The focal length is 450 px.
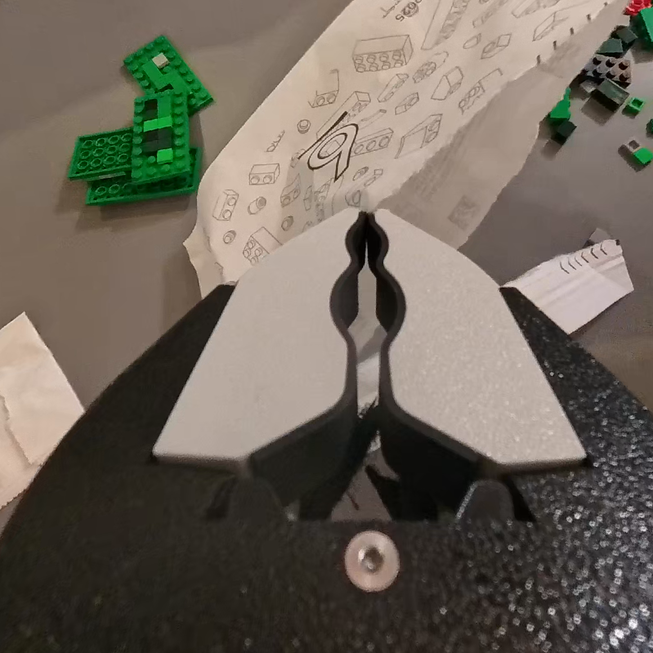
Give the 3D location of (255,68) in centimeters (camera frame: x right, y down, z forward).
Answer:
(-4.5, -16.7, 26.8)

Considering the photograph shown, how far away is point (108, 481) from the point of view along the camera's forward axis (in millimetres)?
68

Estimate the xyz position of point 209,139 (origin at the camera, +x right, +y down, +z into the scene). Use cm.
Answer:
(-7.0, -11.8, 26.7)

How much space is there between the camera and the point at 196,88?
0.267 m

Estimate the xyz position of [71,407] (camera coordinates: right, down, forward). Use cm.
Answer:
(-12.8, 3.5, 25.6)

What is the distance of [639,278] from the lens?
215 mm

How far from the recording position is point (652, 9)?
0.220 metres

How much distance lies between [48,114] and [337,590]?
34.0 centimetres

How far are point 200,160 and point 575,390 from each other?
9.67 inches

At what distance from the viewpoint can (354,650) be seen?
1.96 inches

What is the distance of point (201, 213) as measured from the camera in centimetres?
22.5

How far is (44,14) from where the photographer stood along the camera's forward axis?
30.1 cm

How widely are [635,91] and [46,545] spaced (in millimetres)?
310

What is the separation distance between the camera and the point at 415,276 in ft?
0.319

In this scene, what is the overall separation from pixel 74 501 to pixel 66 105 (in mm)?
308

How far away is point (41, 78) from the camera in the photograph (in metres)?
0.293
